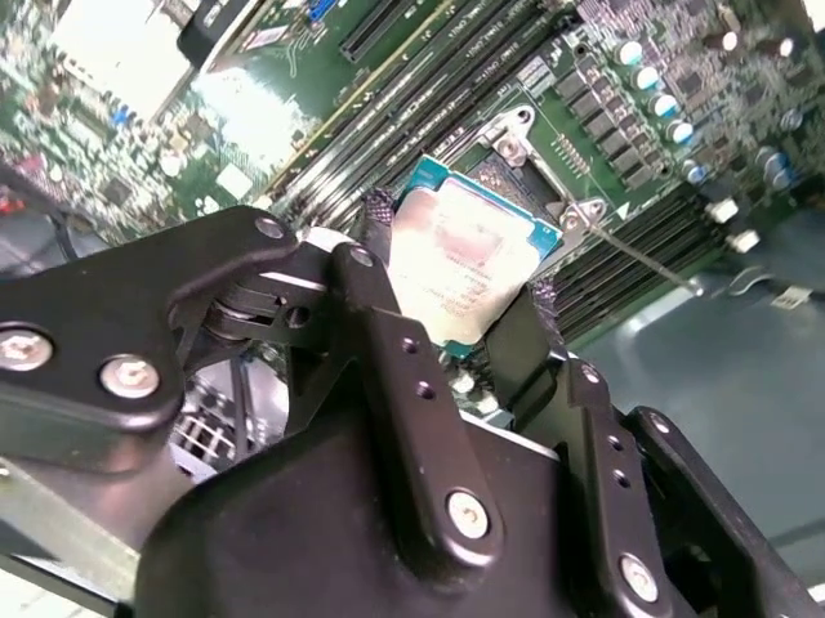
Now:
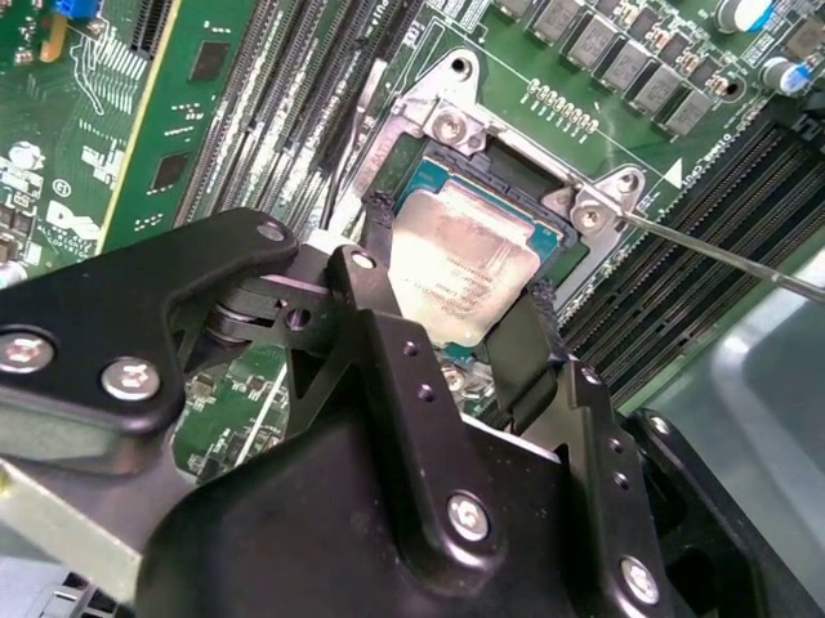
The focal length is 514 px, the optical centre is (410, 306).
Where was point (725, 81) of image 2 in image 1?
[662, 165]
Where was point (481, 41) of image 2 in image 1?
[539, 104]
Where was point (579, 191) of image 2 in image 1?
[569, 205]
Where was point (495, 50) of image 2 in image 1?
[545, 112]
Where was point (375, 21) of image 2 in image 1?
[484, 75]
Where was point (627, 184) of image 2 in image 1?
[595, 209]
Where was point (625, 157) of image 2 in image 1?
[599, 193]
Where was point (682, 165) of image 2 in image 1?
[628, 206]
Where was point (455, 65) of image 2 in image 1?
[521, 113]
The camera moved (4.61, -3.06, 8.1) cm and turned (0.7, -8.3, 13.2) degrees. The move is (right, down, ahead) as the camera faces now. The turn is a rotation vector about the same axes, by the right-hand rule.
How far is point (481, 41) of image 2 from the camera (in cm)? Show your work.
Same point in image 1: (539, 104)
Lens distortion: small
Corrected for the turn = (539, 104) rotated by (-0.7, 8.3, -13.2) degrees = (568, 69)
Disparity in x = 568 − 481 = 87 px
Pixels from centre = 568 − 410 = 158 px
Depth = (focal length × move right − pixels from centre × move ahead) ÷ disparity = (514 × 4.61 − 158 × 8.1) ÷ 87 = (2369.54 − 1279.8) ÷ 87 = 1089.74 ÷ 87 = 12.5 cm
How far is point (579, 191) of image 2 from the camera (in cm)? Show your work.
Same point in image 1: (569, 205)
Lens distortion: small
Corrected for the turn = (569, 205) rotated by (-0.7, 8.3, -13.2) degrees = (625, 162)
Disparity in x = 625 − 579 = 46 px
Pixels from centre = 625 − 410 = 215 px
Depth = (focal length × move right − pixels from centre × move ahead) ÷ disparity = (514 × 4.61 − 215 × 8.1) ÷ 46 = (2369.54 − 1741.5) ÷ 46 = 628.04 ÷ 46 = 13.7 cm
